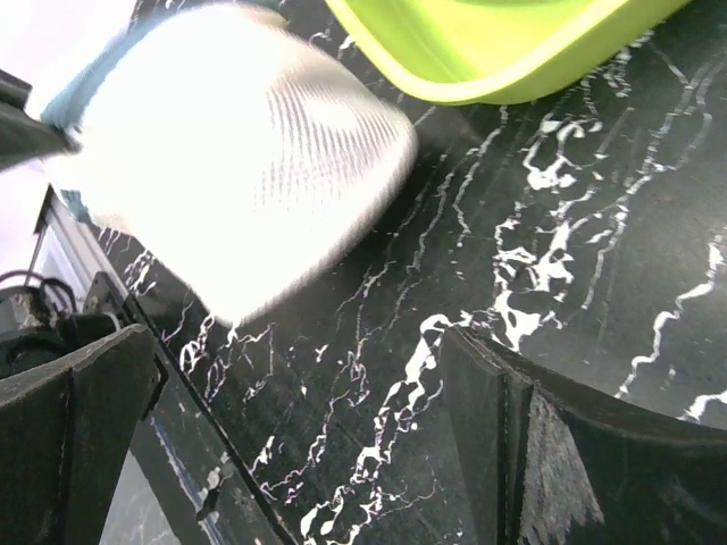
Give me the range from the camera to point [118, 70]. Answer: 218 mm
Is point [406, 362] located more distant from the camera compared to point [26, 57]? Answer: no
How much distance lies between point [99, 178] and point [464, 355], point to point? Answer: 198 mm
whether point [464, 355] is farther from the viewer than point [99, 178] Answer: no
What's the straight distance from point [406, 362] over to point [454, 292]? Answer: 57 mm
